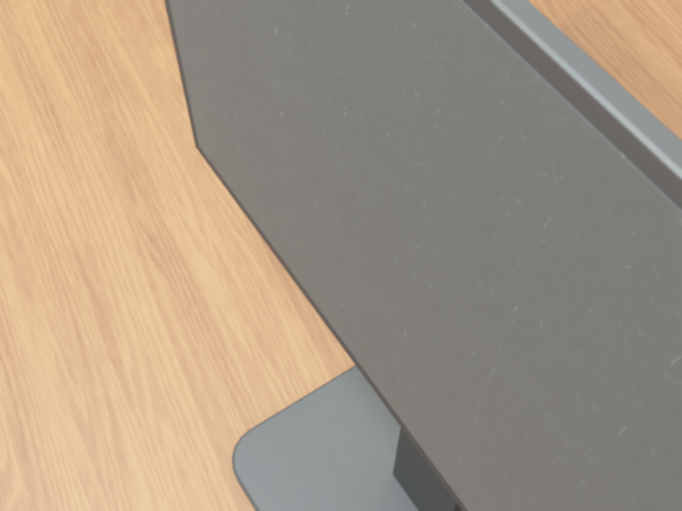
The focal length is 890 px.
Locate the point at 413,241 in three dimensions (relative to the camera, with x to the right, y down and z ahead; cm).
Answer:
(2.8, -0.6, 35.1)

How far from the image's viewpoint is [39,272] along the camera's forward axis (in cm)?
70.7

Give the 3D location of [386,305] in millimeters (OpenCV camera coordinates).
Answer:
(21, 23, 416)

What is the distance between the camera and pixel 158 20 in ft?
2.802

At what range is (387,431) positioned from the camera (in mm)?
629

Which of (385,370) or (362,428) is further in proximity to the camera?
(362,428)

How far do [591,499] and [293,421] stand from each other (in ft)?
1.095

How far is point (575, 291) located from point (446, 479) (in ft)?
0.769

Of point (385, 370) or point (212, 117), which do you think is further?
point (212, 117)

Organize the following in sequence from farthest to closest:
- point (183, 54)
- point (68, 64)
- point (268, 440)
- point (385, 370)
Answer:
point (68, 64), point (268, 440), point (183, 54), point (385, 370)

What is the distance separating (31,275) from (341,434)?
280 millimetres

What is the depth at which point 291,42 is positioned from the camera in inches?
14.15

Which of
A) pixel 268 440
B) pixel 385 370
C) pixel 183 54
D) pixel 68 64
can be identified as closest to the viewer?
pixel 385 370

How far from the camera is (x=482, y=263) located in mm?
306

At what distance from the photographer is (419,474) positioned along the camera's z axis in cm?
55.3

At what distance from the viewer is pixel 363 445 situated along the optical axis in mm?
623

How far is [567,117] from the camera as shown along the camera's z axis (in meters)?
0.224

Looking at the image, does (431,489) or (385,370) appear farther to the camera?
(431,489)

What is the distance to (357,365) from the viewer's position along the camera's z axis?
51.6cm

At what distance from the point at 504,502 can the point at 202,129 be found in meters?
0.293

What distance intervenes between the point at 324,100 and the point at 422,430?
0.193 metres

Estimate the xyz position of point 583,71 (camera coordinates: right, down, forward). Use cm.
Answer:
(5.8, -4.4, 21.5)

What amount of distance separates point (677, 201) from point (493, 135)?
0.068 meters
